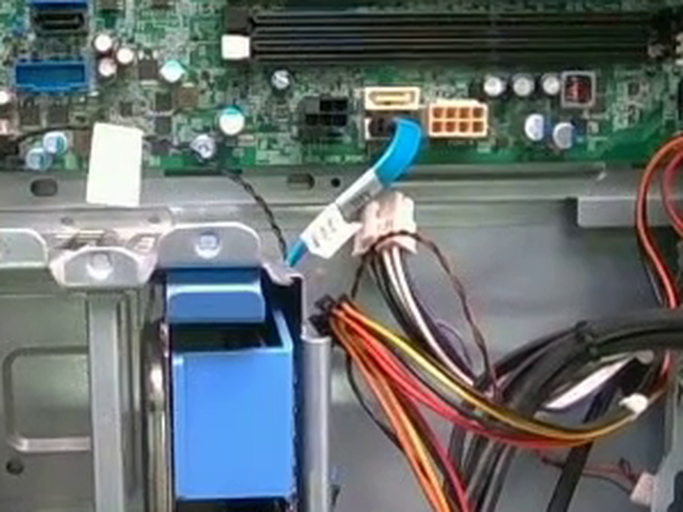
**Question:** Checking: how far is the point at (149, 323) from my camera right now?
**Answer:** 6.3 in

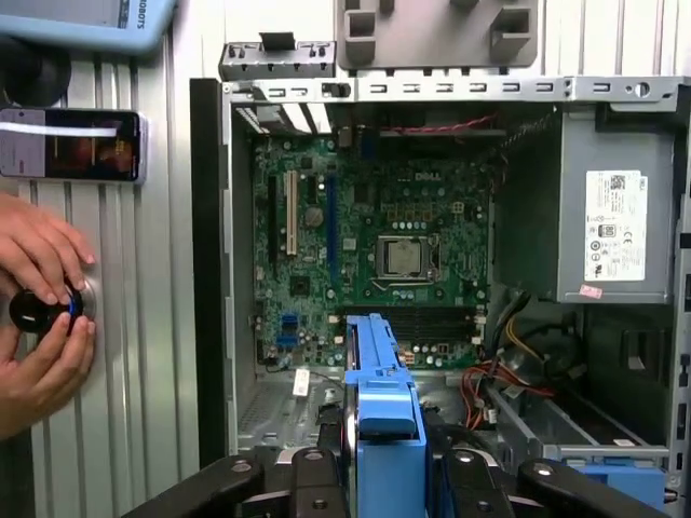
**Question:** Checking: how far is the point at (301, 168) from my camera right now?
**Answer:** 17.5 in

